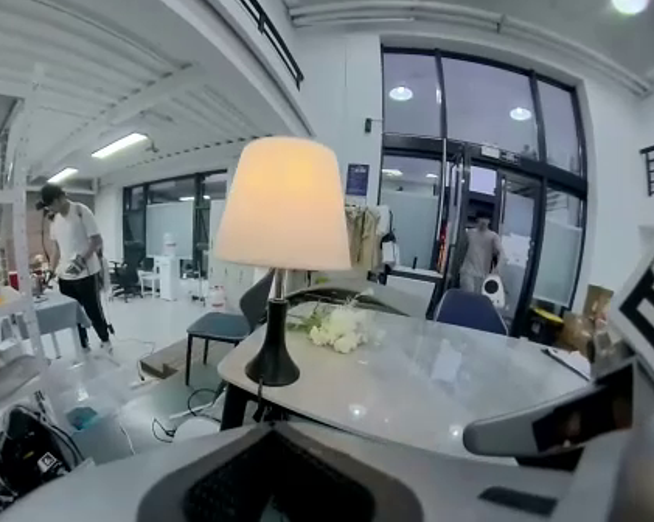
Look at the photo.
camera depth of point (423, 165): 3450 mm
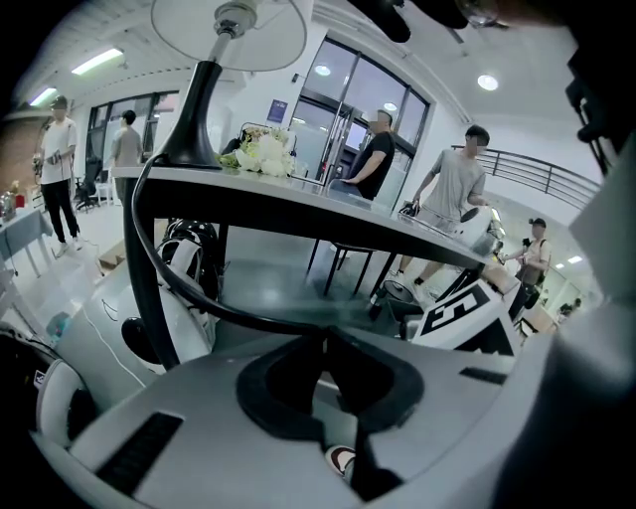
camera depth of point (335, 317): 941 mm
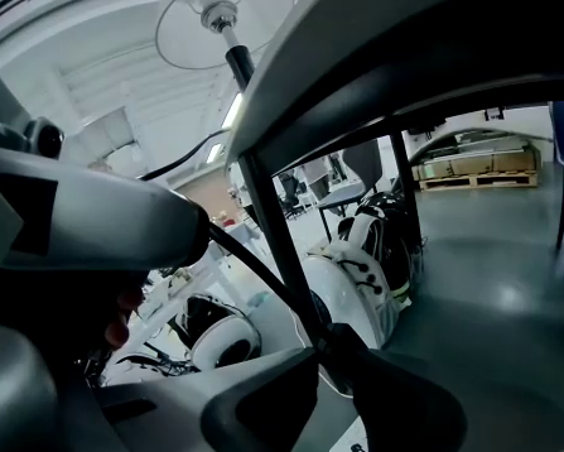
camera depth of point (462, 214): 963 mm
